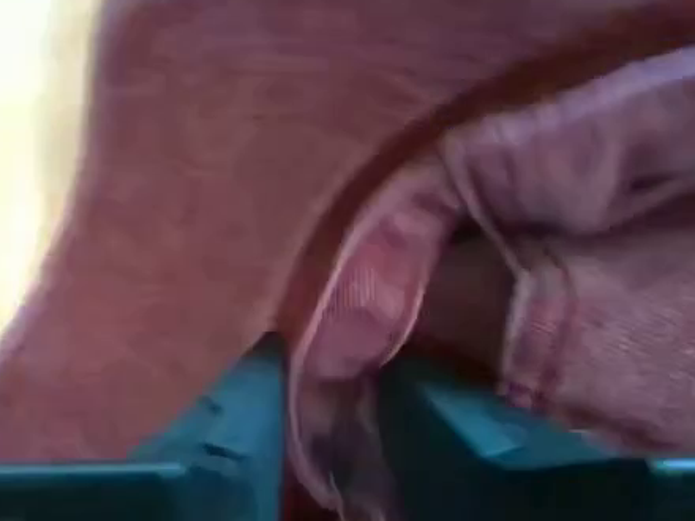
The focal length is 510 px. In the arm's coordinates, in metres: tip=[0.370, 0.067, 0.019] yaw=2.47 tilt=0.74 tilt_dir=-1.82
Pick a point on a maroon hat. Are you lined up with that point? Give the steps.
Maroon hat: at (356, 349)
Where the gripper would land if lowered straight down: (337, 352)
Gap right in the picture ≈ 0.007 m
Gap up in the picture ≈ -0.001 m
Picture right, in the arm's axes = (cos(yaw), sin(yaw)) = (cos(2.47), sin(2.47)) = (-0.783, 0.622)
Picture up, in the arm's axes = (-sin(yaw), cos(yaw)) = (-0.622, -0.783)
Move = gap right × picture right + gap up × picture up = 0.007 × (-0.783, 0.622) + (-0.001) × (-0.622, -0.783) = (-0.005, 0.005) m
New position = tip + move = (0.370, 0.067) + (-0.005, 0.005) = (0.365, 0.072) m
Distance to move = √((-0.005)² + 0.005²) = 0.007 m
Lined up (within 0.02 m)? 0.007 < 0.02, so yes
